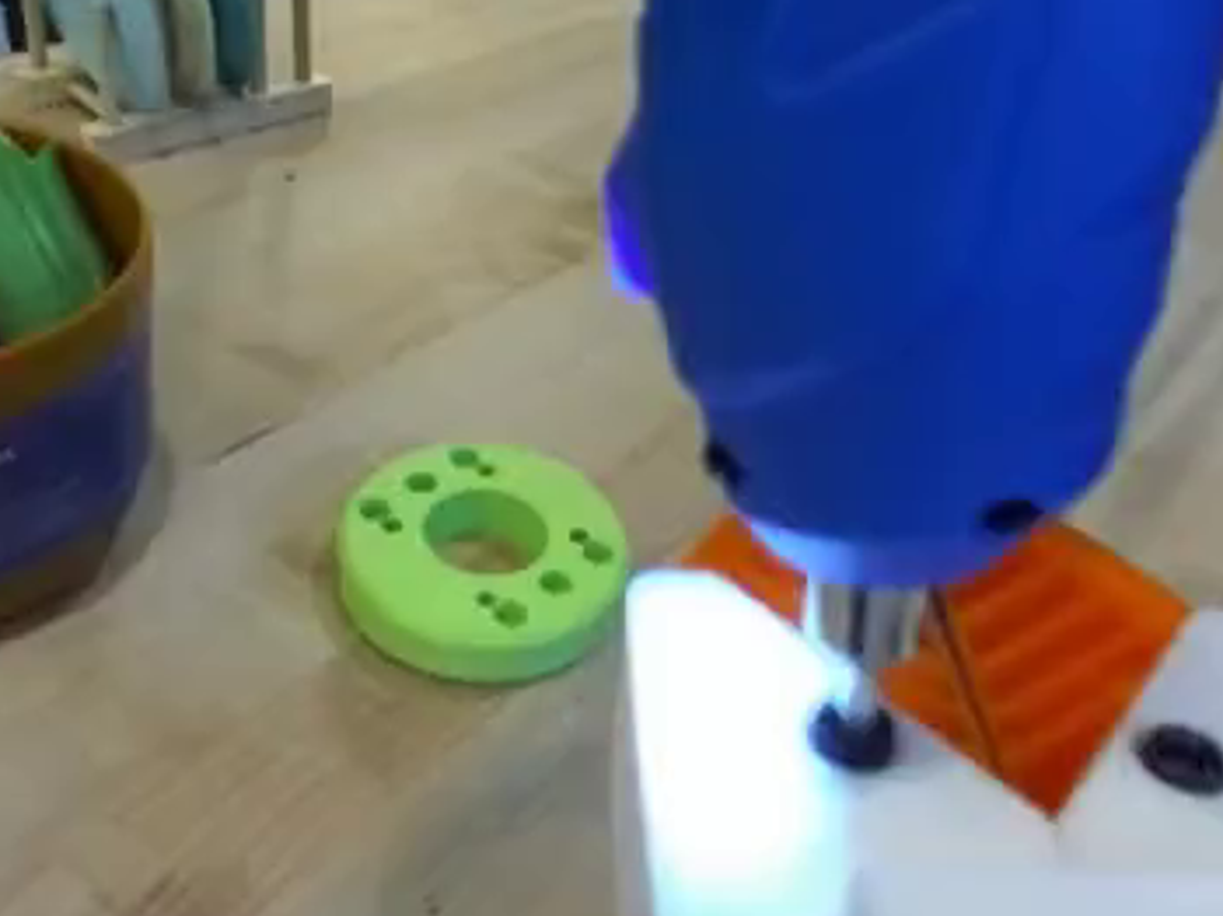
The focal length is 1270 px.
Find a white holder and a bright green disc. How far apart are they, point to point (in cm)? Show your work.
White holder: at (138, 138), depth ≈ 57.5 cm
Bright green disc: at (480, 536), depth ≈ 40.7 cm
Offset in the image plane ≈ 23.4 cm
Depth offset = 57.5 - 40.7 = 16.8 cm
Distance = sqrt(offset in the image plane^2 + depth offset^2) = sqrt(23.4^2 + 16.8^2) = 28.8 cm
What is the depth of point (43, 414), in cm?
31.1
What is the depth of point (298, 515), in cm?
40.8
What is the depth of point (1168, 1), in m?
0.086
